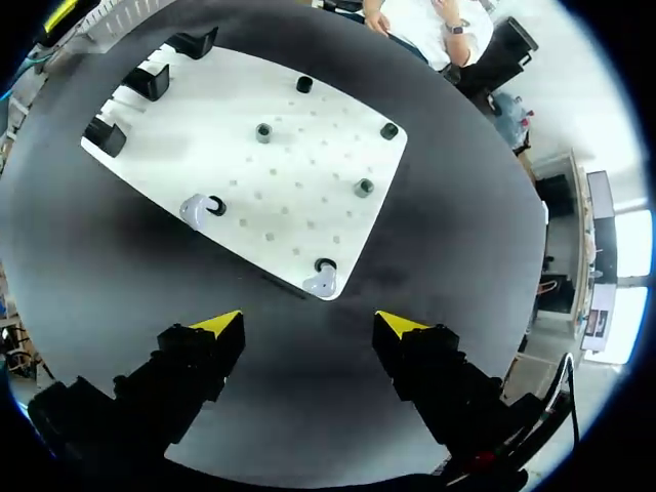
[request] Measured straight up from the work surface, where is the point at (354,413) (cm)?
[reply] 0.0
